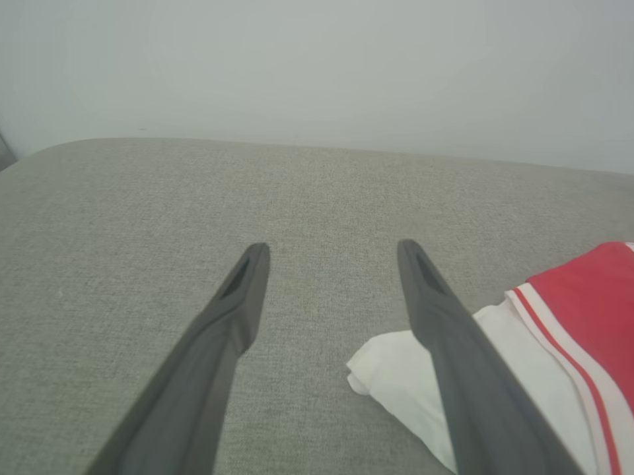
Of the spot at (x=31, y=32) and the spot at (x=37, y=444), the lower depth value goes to the spot at (x=37, y=444).
